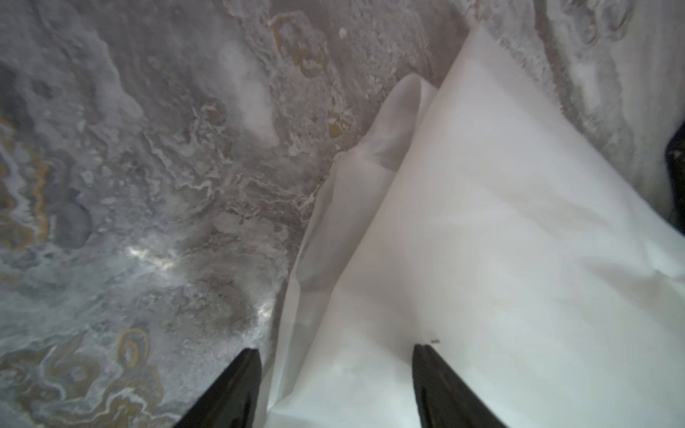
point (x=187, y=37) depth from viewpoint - 3.0 inches
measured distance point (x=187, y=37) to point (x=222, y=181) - 1.7 inches
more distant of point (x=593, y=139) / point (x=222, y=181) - Point (x=593, y=139)
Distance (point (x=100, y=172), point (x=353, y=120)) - 3.5 inches
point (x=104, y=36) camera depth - 2.7 inches
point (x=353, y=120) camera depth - 3.9 inches
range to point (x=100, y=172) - 3.0 inches
